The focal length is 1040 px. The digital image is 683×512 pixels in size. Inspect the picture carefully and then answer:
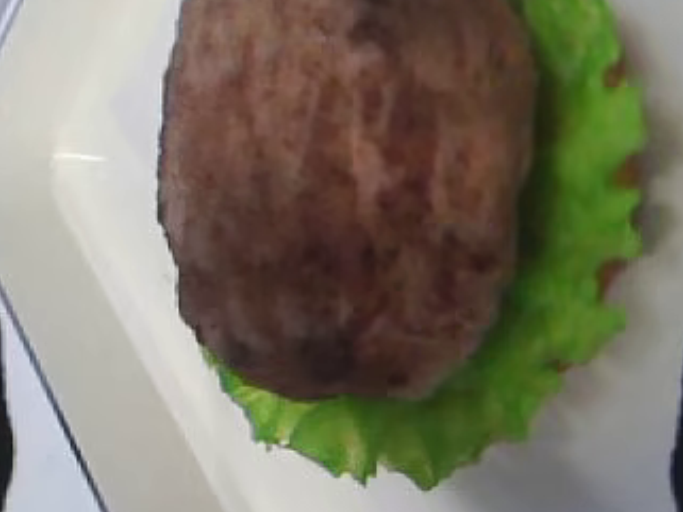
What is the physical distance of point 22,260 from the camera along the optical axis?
0.297 meters

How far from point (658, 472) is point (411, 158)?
0.239 ft

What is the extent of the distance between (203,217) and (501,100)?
5.4 centimetres

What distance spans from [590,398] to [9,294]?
0.167 meters

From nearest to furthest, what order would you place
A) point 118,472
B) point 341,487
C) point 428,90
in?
point 428,90
point 341,487
point 118,472

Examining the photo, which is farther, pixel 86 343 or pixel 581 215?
pixel 86 343

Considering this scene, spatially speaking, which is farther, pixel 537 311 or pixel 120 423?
pixel 120 423

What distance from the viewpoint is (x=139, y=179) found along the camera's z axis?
287 mm

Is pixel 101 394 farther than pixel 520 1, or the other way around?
pixel 101 394

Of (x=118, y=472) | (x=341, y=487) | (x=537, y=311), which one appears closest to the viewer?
(x=537, y=311)

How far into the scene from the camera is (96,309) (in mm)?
293

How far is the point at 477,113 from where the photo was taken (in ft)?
0.504

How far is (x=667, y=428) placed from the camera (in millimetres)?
179

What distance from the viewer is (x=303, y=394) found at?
0.175m

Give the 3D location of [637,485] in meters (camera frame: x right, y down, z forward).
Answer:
(0.051, 0.039, 0.183)

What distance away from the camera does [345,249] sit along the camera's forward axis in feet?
0.512

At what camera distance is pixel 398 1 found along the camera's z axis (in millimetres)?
154

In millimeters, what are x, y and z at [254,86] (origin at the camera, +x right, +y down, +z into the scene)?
(-14, -28, 166)

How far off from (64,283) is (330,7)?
0.165 metres

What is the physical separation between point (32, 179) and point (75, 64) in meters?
0.038

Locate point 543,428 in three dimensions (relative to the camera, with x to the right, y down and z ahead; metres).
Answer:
(0.037, 0.032, 0.196)

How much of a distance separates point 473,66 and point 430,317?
0.127 feet

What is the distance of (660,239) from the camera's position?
0.179m
